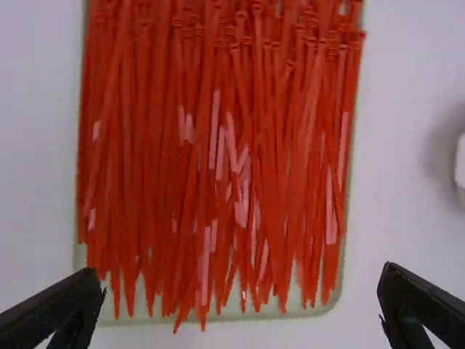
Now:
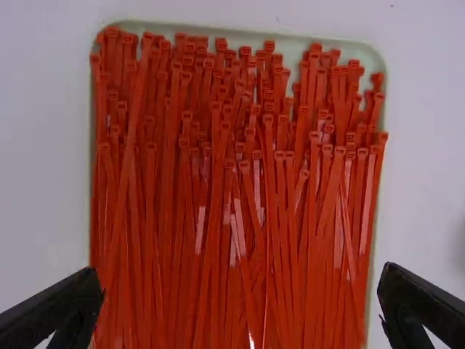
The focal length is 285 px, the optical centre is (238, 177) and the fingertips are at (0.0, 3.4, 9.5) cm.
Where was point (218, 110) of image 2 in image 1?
out of view
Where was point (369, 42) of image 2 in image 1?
out of view
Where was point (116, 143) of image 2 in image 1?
[110, 15]
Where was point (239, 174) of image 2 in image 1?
[229, 57]
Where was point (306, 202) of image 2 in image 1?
[292, 93]
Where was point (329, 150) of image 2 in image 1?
[313, 44]
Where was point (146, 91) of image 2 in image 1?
out of view
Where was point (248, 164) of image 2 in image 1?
[238, 48]
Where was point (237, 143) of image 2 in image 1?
[228, 26]
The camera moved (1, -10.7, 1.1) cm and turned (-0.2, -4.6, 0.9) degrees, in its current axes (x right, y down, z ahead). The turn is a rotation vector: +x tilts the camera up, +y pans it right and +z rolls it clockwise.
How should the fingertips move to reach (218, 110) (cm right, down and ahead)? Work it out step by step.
Same point in image 1: out of view, so can't triangulate
Estimated depth ≈ 23.9 cm
Right of the camera = (x - centre x) · depth / focal length = (218 - 238) · 23.9 / 285 = -1.7 cm
Down from the camera = (y - centre y) · depth / focal length = (110 - 177) · 23.9 / 285 = -5.6 cm
Offset = (right, down, depth) - fingertips = (-1.7, -5.6, 23.9) - (0.0, 3.4, 9.5) = (-1.7, -9.0, 14.4) cm
Between the fingers? no
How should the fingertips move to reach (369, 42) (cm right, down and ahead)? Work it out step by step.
Same point in image 1: out of view, so can't triangulate
Estimated depth ≈ 26.9 cm
Right of the camera ≈ 12.5 cm
Down from the camera ≈ -12.9 cm
Offset = (right, down, depth) - fingertips = (12.5, -12.9, 26.9) - (0.0, 3.4, 9.5) = (12.5, -16.3, 17.4) cm
Between the fingers? no
